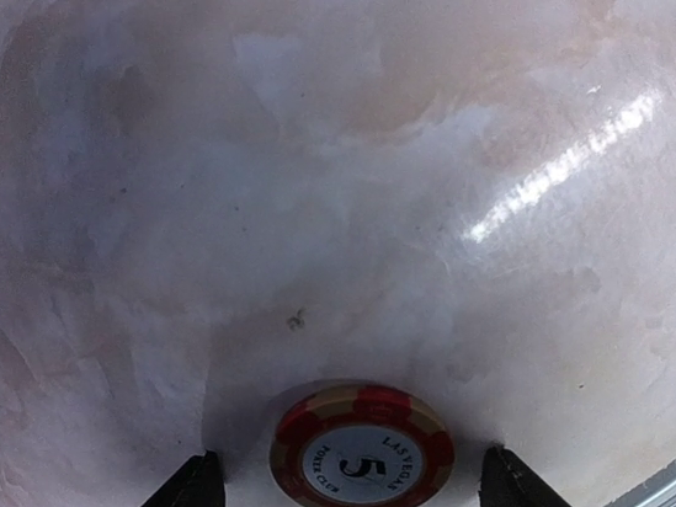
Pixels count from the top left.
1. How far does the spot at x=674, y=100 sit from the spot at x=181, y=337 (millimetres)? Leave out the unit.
109
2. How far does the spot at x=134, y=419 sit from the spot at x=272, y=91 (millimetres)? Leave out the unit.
81
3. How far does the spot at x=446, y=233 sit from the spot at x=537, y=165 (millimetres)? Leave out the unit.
20
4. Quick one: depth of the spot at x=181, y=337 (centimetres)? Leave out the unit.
8.4
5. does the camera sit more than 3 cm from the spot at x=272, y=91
yep
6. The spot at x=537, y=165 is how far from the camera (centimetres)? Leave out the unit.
6.9
